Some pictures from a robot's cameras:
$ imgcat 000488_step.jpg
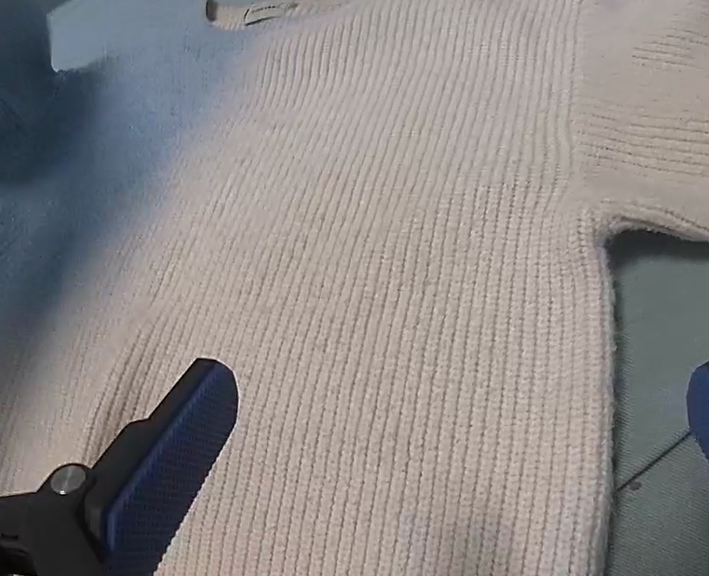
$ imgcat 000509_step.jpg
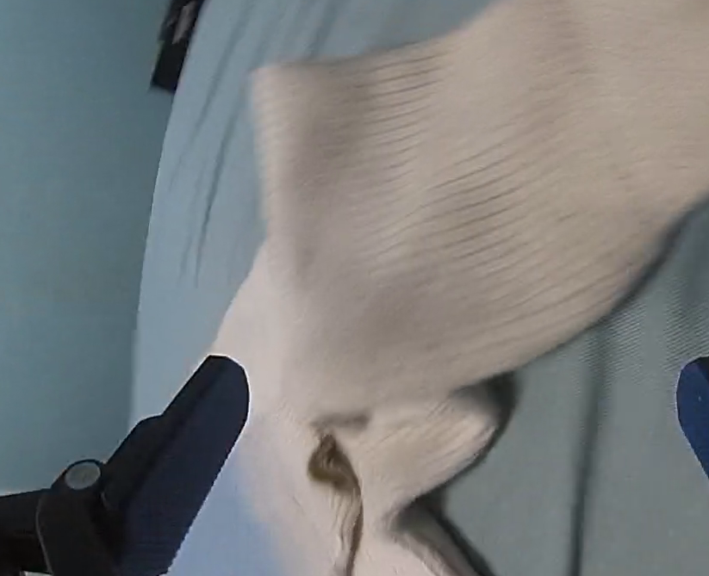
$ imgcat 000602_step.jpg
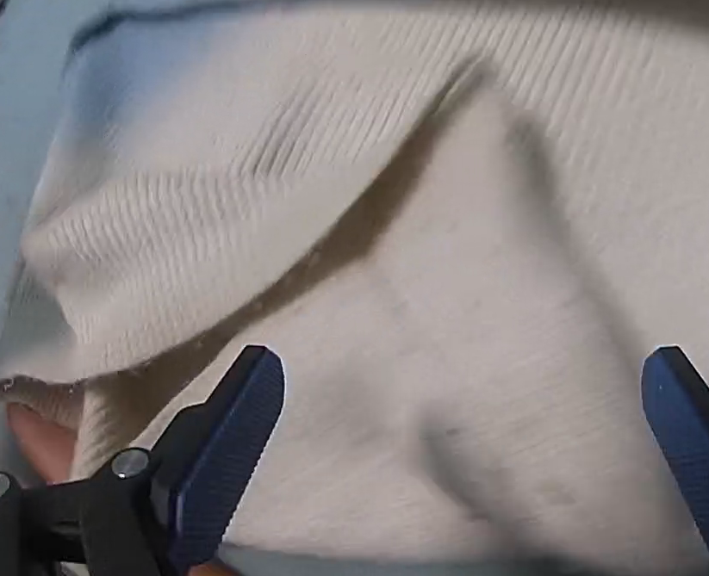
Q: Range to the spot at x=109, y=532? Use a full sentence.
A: By my estimate, the spot at x=109, y=532 is 7.0 centimetres from the camera.
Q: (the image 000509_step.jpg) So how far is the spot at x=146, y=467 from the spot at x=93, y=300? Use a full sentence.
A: The spot at x=146, y=467 and the spot at x=93, y=300 sit about 181.3 centimetres from each other.
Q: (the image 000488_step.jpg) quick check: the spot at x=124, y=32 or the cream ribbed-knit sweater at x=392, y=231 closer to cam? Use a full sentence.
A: Between the spot at x=124, y=32 and the cream ribbed-knit sweater at x=392, y=231, the one closer to the camera is the cream ribbed-knit sweater at x=392, y=231.
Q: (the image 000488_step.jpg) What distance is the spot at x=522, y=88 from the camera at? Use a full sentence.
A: The scene depth at the spot at x=522, y=88 is 29.9 centimetres.
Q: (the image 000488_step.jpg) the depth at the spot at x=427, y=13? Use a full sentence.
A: From the lens, the spot at x=427, y=13 is about 36.7 centimetres away.
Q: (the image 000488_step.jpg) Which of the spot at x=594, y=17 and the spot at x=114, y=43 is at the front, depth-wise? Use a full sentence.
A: Comparing how far the spot at x=594, y=17 and the spot at x=114, y=43 are from the camera, the nearer is the spot at x=594, y=17.
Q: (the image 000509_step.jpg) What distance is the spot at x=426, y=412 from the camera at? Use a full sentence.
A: The distance from the camera to the spot at x=426, y=412 is 24.6 centimetres.
